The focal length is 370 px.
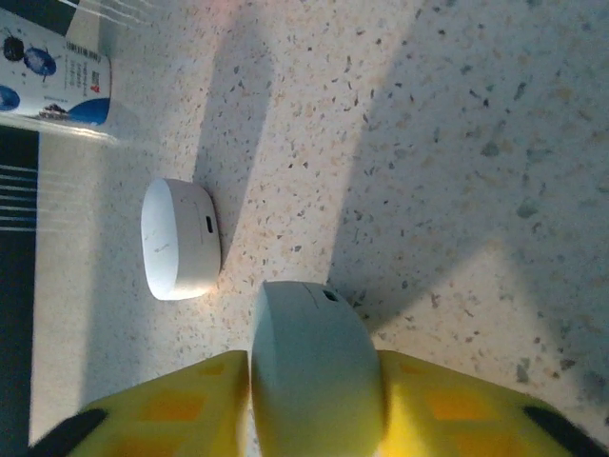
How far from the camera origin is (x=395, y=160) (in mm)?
110

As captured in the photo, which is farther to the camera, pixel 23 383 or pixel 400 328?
pixel 23 383

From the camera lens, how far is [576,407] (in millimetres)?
76

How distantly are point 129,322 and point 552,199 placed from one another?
0.271 metres

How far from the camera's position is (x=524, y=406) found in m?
0.063

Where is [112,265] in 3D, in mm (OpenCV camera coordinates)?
(-159, 27, 305)

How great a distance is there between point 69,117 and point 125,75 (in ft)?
0.210

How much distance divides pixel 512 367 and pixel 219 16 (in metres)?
0.202

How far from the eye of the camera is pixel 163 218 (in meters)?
0.168

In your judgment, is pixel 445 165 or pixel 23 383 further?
pixel 23 383

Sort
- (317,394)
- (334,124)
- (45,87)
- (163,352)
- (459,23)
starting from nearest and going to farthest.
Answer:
(317,394)
(459,23)
(334,124)
(163,352)
(45,87)

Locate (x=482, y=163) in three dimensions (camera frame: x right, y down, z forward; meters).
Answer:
(0.044, -0.017, 0.092)

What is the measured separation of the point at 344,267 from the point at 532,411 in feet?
0.225

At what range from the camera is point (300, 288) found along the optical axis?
0.328ft

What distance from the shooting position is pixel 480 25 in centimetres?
9.4

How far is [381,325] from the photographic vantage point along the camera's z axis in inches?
4.38

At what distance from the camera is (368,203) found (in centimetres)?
11.7

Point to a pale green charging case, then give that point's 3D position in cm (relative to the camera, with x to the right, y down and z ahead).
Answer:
[312,367], at (0.1, 2.8, 7.7)
